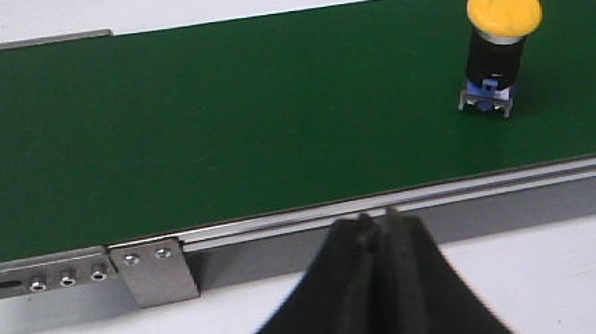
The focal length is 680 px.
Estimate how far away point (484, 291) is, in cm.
39.9
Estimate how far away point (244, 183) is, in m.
0.360
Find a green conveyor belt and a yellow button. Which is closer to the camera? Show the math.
Green conveyor belt: at (107, 140), depth ≈ 37.7 cm
Yellow button: at (502, 9), depth ≈ 33.8 cm
Depths: 33.8 < 37.7
Answer: yellow button
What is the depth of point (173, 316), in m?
0.387
